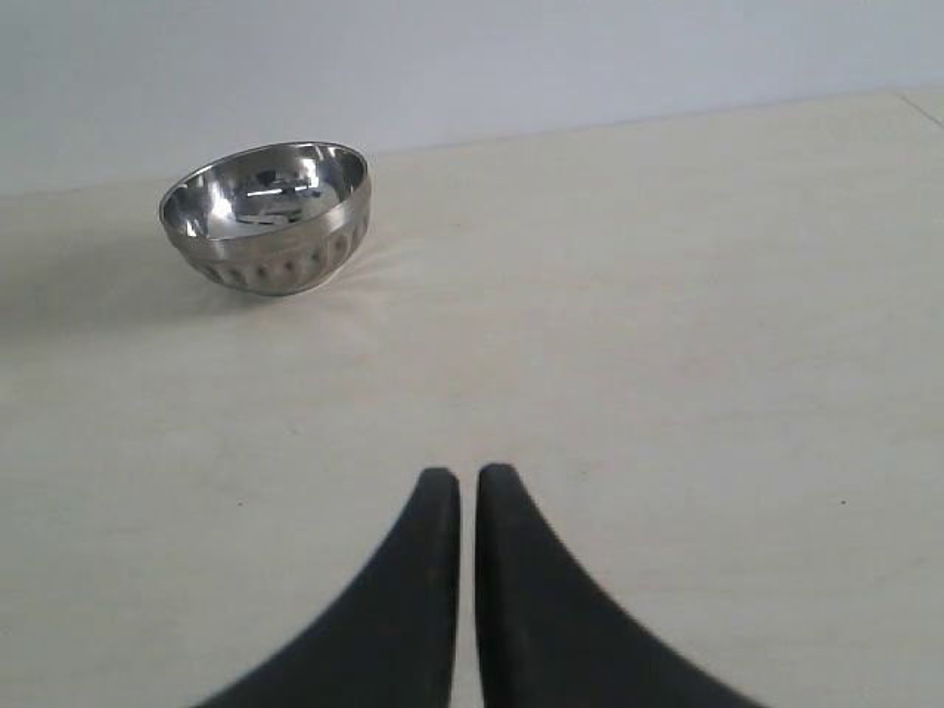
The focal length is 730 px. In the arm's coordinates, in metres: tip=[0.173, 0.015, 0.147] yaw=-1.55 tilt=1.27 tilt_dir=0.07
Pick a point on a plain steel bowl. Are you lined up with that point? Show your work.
Plain steel bowl: at (263, 235)
Spot straight below the gripper: below the picture
Offset right in the picture: about -0.132 m
Offset up in the picture: about 0.291 m
Picture right, in the arm's axes = (cos(yaw), sin(yaw)) = (cos(-1.55), sin(-1.55)) = (0.021, -1.000)
Picture up, in the arm's axes = (-sin(yaw), cos(yaw)) = (1.000, 0.021)
Move = offset right * picture right + offset up * picture up = -0.132 * (0.021, -1.000) + 0.291 * (1.000, 0.021) = (0.288, 0.138) m
New position = tip + move = (0.173, 0.015) + (0.288, 0.138) = (0.461, 0.153) m
Distance to move = sqrt(0.288^2 + 0.138^2) = 0.319 m
Lined up (within 0.02 m)? 0.319 >= 0.02, so no
